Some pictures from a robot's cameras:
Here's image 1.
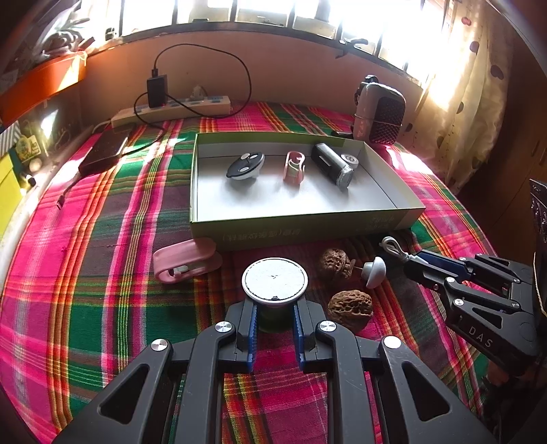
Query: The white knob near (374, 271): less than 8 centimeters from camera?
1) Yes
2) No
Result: 2
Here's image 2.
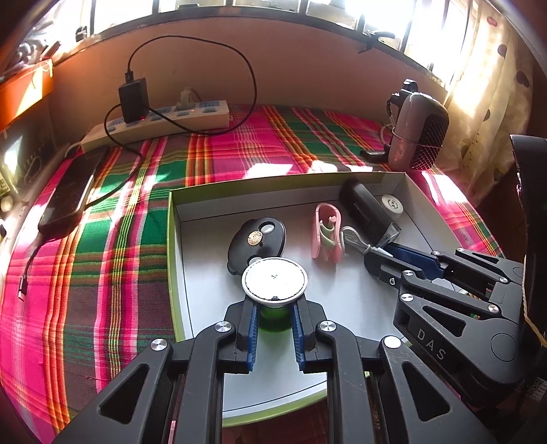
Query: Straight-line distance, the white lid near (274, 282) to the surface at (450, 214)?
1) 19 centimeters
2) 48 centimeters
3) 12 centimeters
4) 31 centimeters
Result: 4
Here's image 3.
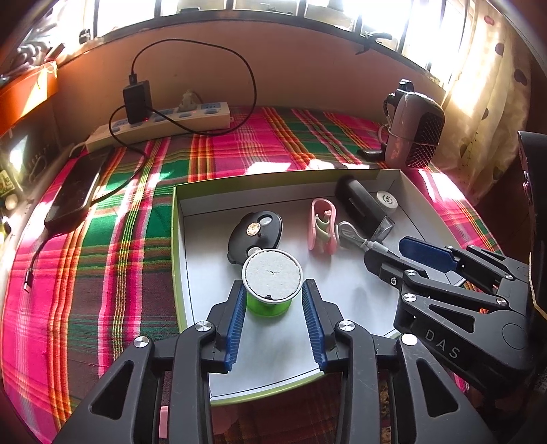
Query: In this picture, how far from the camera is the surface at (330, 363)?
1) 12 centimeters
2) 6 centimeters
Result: 2
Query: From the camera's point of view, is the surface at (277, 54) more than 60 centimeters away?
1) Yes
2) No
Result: 2
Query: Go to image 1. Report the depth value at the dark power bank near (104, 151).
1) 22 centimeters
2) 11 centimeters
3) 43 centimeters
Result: 1
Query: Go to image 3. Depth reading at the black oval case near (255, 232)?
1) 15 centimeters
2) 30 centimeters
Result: 1
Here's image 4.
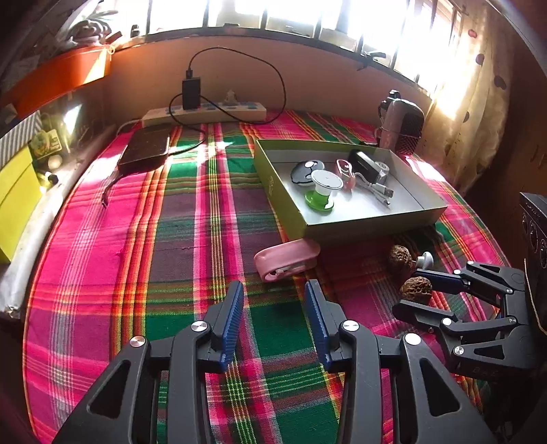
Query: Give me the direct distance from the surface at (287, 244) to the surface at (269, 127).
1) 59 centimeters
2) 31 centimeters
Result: 2
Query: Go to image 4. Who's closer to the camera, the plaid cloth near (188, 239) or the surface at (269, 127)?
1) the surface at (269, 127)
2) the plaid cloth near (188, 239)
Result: 2
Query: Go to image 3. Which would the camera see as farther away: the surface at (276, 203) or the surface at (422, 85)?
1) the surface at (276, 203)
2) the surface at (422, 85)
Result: 2
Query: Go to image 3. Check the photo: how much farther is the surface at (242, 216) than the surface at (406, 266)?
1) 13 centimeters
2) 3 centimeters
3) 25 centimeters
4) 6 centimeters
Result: 4
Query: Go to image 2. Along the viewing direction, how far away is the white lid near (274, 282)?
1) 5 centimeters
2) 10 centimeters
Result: 2
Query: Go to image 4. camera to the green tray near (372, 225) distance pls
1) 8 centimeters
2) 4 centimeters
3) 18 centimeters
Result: 3
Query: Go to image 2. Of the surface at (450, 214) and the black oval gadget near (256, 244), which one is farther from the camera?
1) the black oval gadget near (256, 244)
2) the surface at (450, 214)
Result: 2
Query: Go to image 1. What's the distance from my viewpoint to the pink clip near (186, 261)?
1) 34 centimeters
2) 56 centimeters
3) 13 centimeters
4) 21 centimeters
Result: 3
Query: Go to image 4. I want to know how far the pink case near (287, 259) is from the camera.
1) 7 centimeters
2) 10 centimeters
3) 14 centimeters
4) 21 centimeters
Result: 3
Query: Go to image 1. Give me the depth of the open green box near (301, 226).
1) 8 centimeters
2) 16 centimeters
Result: 2
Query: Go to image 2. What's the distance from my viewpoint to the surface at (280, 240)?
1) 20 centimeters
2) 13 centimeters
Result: 2
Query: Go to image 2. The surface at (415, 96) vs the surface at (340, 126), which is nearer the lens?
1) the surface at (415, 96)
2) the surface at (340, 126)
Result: 1
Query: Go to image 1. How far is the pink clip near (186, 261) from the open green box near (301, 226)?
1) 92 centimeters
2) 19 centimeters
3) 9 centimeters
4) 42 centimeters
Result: 3
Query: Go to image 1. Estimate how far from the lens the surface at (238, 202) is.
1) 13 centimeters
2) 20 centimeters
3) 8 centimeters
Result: 2
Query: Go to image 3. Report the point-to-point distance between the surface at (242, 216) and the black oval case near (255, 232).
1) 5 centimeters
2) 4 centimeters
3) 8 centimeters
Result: 2
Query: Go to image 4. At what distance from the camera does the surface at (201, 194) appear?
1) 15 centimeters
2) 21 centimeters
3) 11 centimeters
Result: 2
